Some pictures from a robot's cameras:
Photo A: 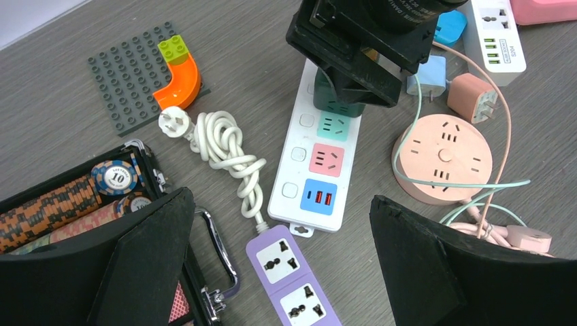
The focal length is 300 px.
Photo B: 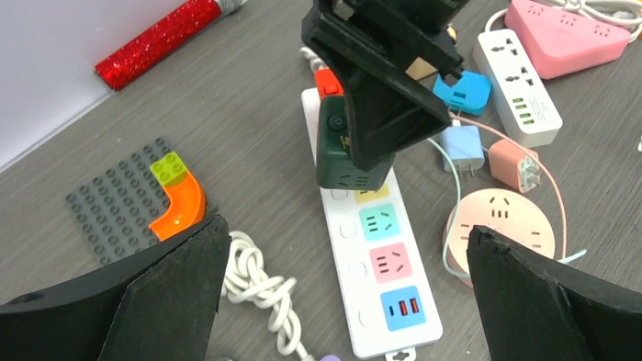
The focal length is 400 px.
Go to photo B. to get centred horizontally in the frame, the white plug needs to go left.
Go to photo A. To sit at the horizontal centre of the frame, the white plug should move right.
